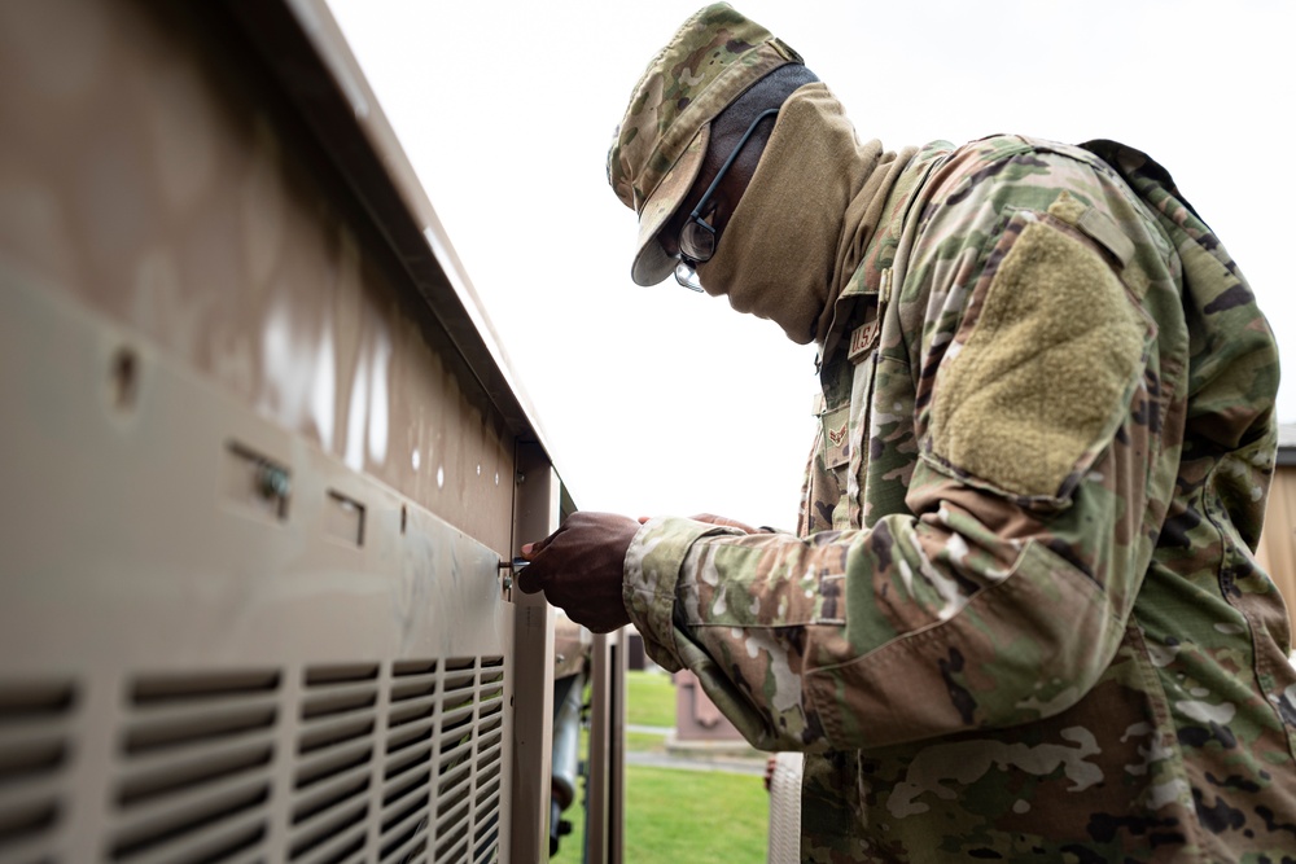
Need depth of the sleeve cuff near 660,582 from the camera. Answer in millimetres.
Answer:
704
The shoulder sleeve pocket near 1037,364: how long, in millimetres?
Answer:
169
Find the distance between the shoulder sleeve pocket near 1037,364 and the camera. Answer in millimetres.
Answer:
589
